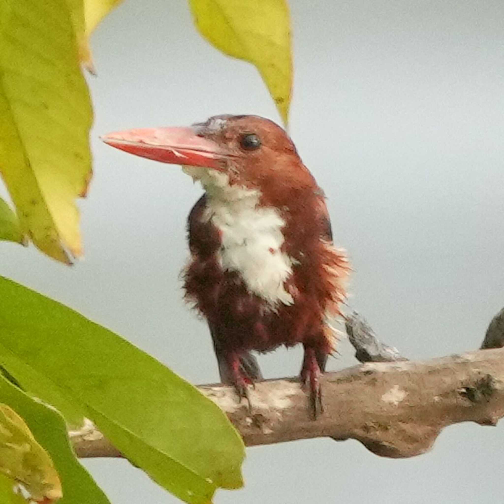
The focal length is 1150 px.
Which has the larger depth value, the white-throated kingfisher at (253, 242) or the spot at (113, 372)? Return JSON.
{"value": "white-throated kingfisher at (253, 242)"}

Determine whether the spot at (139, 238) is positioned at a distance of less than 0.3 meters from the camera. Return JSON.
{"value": false}

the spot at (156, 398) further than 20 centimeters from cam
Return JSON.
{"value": true}

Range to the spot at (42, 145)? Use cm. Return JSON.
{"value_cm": 32.4}

